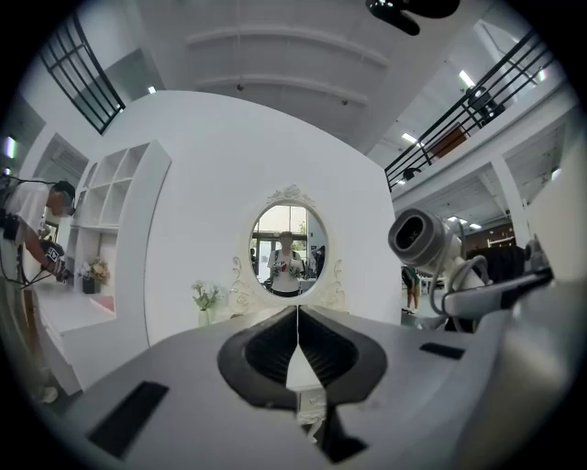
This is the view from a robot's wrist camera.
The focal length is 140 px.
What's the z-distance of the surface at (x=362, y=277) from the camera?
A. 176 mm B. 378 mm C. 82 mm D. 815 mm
D
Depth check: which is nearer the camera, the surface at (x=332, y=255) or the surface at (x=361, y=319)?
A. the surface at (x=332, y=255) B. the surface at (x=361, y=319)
B
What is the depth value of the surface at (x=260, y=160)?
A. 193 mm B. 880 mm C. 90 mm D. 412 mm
B
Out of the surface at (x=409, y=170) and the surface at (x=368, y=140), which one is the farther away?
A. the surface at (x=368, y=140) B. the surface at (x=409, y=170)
A
